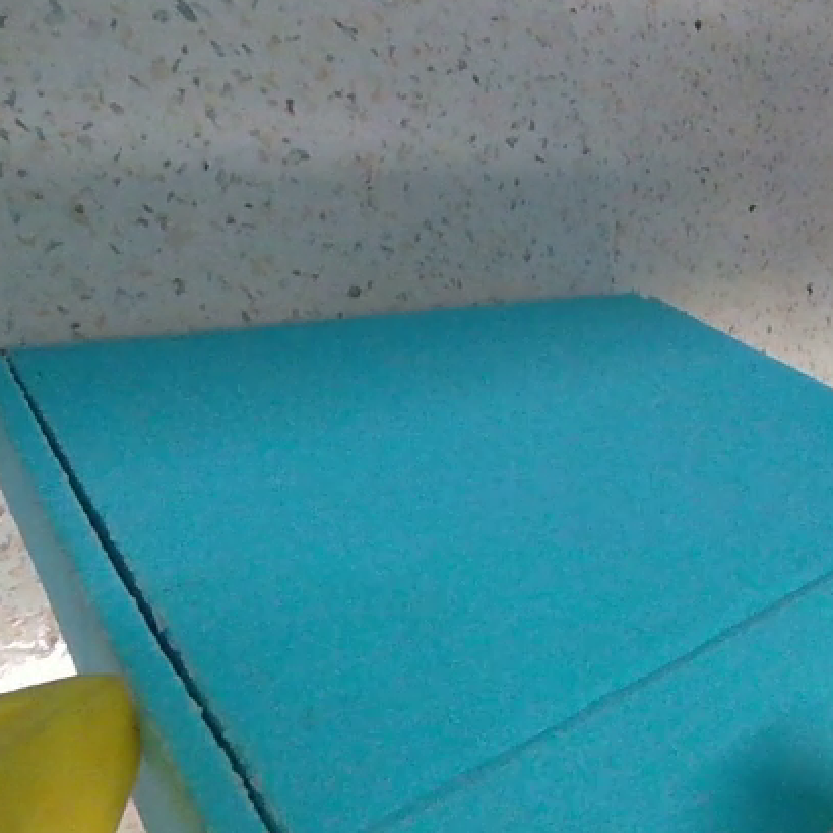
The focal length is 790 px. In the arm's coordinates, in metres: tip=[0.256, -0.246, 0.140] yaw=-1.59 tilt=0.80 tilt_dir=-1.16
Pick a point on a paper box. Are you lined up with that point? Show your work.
Paper box: pixel (515, 555)
Where the gripper would land, going straight down: (431, 668)
Offset right in the image ~ 0.029 m
Offset up in the image ~ 0.006 m
Image right, in the arm's axes = (cos(yaw), sin(yaw)) = (cos(-1.59), sin(-1.59)) = (-0.019, -1.000)
Image up, in the arm's axes = (-sin(yaw), cos(yaw)) = (1.000, -0.019)
Move = offset right * image right + offset up * image up = 0.029 * (-0.019, -1.000) + 0.006 * (1.000, -0.019) = (0.005, -0.029) m
Goal = tip + move = (0.256, -0.246) + (0.005, -0.029) = (0.261, -0.275) m
Length of the move = sqrt(0.005**2 + (-0.029)**2) = 0.029 m
Lined up (within 0.02 m)? 0.029 >= 0.02, so no
